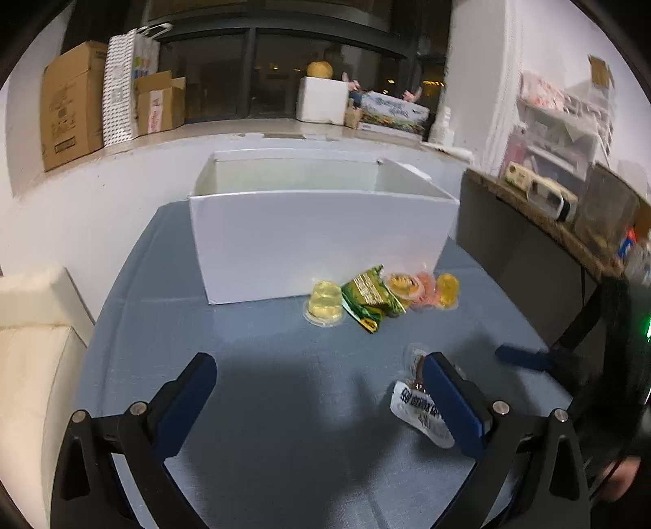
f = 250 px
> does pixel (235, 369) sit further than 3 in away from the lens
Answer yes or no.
yes
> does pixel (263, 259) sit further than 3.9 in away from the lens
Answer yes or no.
yes
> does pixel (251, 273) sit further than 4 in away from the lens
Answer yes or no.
yes
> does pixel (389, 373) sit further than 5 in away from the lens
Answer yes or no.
yes
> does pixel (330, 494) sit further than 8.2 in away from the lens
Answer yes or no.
no
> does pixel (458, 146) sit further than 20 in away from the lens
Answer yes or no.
yes
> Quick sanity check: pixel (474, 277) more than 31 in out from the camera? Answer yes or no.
no
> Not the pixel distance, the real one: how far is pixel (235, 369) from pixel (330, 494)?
5.0 in
